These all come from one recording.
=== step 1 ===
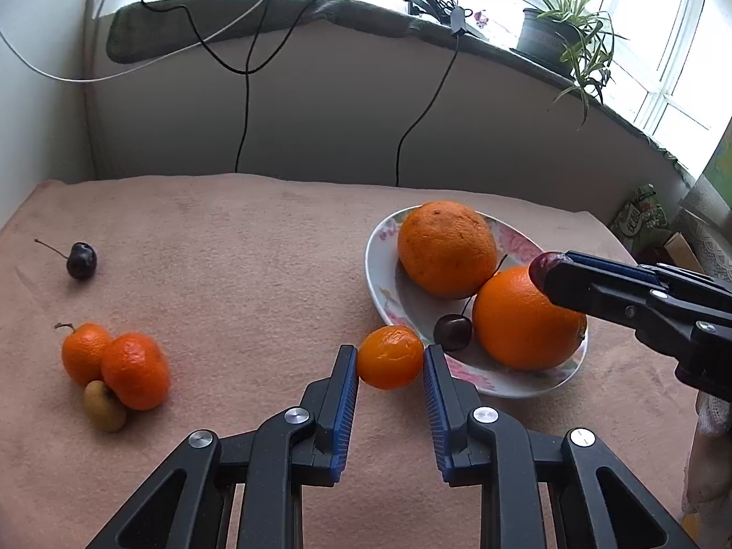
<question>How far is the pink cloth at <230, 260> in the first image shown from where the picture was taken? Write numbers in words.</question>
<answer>Twenty-one centimetres.</answer>
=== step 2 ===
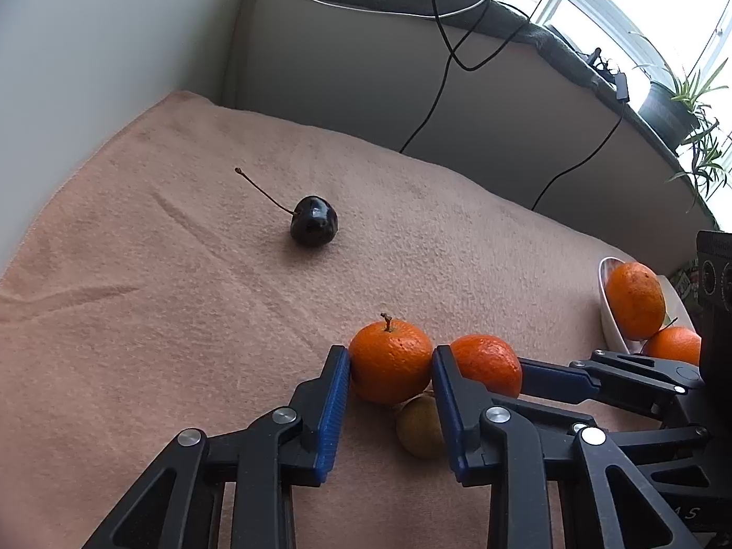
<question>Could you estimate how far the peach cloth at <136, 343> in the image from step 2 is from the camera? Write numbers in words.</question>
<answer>Ten centimetres.</answer>
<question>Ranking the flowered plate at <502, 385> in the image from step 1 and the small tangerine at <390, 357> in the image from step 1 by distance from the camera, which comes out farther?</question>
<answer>The flowered plate.</answer>
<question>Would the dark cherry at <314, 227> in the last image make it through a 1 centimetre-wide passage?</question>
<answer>No.</answer>
